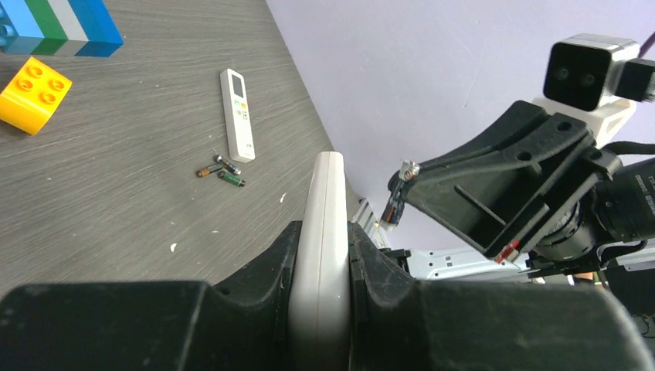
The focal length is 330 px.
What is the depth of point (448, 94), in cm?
72.4
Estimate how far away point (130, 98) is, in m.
0.38
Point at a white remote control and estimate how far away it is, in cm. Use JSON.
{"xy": [232, 85], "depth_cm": 52.2}
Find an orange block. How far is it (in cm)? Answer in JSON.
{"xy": [35, 92], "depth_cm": 26.5}
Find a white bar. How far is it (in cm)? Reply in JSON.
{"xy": [319, 301], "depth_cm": 8.9}
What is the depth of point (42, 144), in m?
0.29
